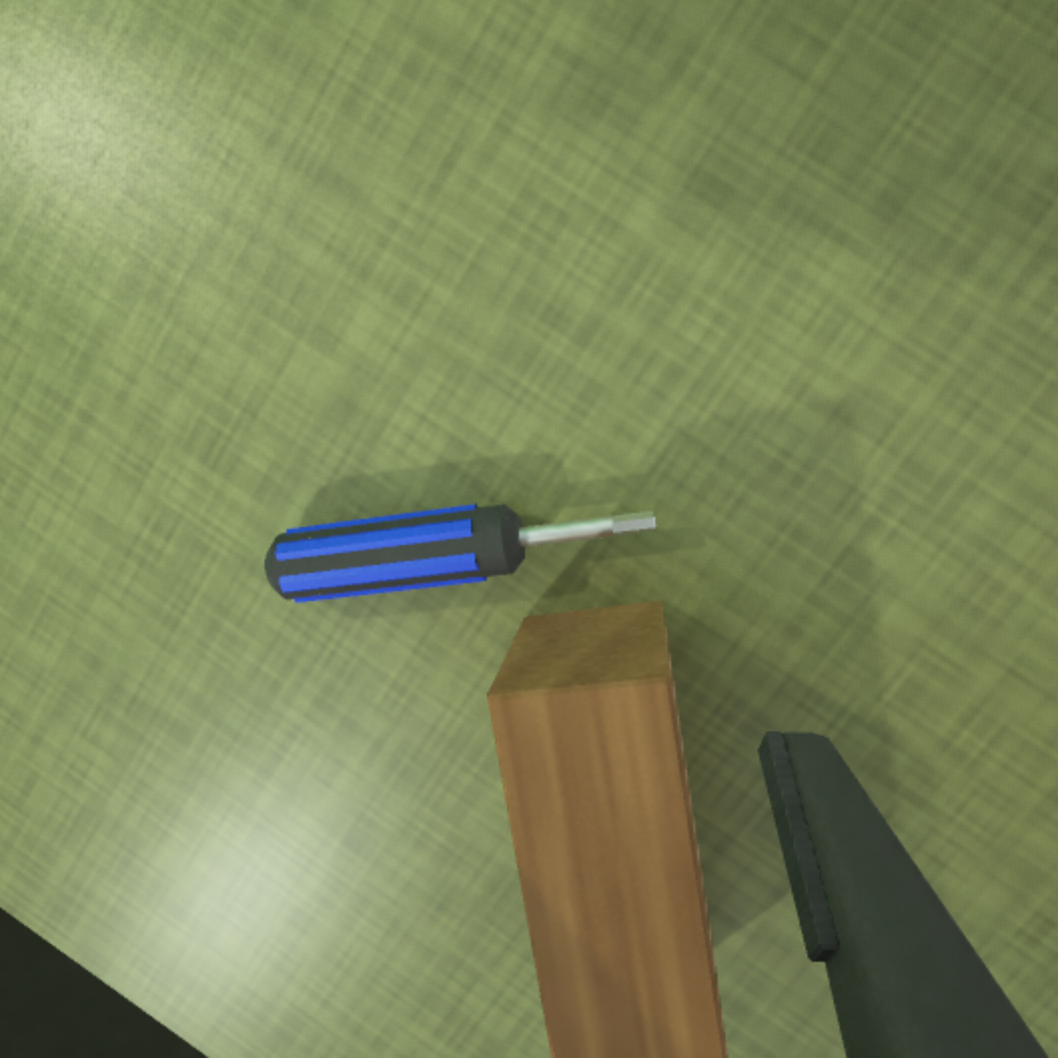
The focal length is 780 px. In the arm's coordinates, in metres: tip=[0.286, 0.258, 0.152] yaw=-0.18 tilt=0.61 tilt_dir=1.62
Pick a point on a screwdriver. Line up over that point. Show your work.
Screwdriver: at (419, 550)
Spot straight below the gripper: (494, 572)
Gap right in the image ≈ -0.015 m
Gap up in the image ≈ 0.009 m
Image right, in the arm's axes = (cos(yaw), sin(yaw)) = (cos(-0.18), sin(-0.18)) = (0.984, -0.179)
Image up, in the arm's axes = (-sin(yaw), cos(yaw)) = (0.179, 0.984)
Move = gap right * image right + gap up * image up = -0.015 * (0.984, -0.179) + 0.009 * (0.179, 0.984) = (-0.013, 0.012) m
Goal = tip + move = (0.286, 0.258) + (-0.013, 0.012) = (0.273, 0.270) m
Length of the move = sqrt((-0.013)^2 + 0.012^2) = 0.018 m
Lined up already (within 0.02 m)? 0.018 < 0.02, so yes
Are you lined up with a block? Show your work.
Block: at (606, 836)
Spot straight below the gripper: (494, 572)
Gap right in the image ≈ 0.032 m
Gap up in the image ≈ -0.037 m
Image right, in the arm's axes = (cos(yaw), sin(yaw)) = (cos(-0.18), sin(-0.18)) = (0.984, -0.179)
Image up, in the arm's axes = (-sin(yaw), cos(yaw)) = (0.179, 0.984)
Move = gap right * image right + gap up * image up = 0.032 * (0.984, -0.179) + (-0.037) * (0.179, 0.984) = (0.025, -0.042) m
Goal = tip + move = (0.286, 0.258) + (0.025, -0.042) = (0.311, 0.216) m
Length of the move = sqrt(0.025^2 + (-0.042)^2) = 0.049 m
Lined up (within 0.02 m)? 0.049 >= 0.02, so no
